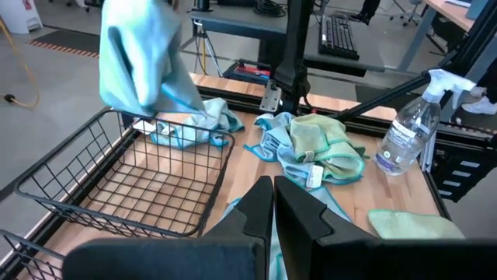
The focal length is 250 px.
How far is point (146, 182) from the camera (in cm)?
53.8
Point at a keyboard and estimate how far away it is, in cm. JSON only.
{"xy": [337, 43], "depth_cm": 101.0}
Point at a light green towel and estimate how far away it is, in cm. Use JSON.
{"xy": [396, 225], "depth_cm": 46.3}
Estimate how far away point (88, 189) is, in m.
0.504
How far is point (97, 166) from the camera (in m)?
0.531
